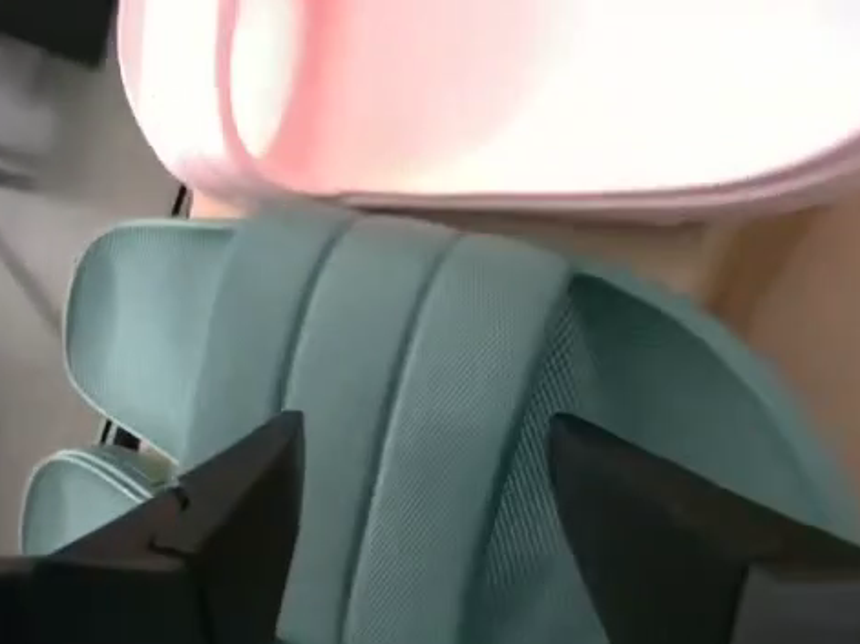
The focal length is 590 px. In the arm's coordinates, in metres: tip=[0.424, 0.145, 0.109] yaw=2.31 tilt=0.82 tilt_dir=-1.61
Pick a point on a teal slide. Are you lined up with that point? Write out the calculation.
Teal slide: at (515, 402)
Spot straight below the gripper: (433, 437)
Offset right in the image ≈ 0.015 m
Offset up in the image ≈ 0.006 m
Image right, in the arm's axes = (cos(yaw), sin(yaw)) = (cos(2.31), sin(2.31)) = (-0.674, 0.739)
Image up, in the arm's axes = (-sin(yaw), cos(yaw)) = (-0.739, -0.674)
Move = offset right × image right + offset up × image up = 0.015 × (-0.674, 0.739) + 0.006 × (-0.739, -0.674) = (-0.015, 0.007) m
Target = tip + move = (0.424, 0.145) + (-0.015, 0.007) = (0.409, 0.152) m
Length of the move = √((-0.015)² + 0.007²) = 0.017 m
Lined up (within 0.02 m)? 0.017 < 0.02, so yes
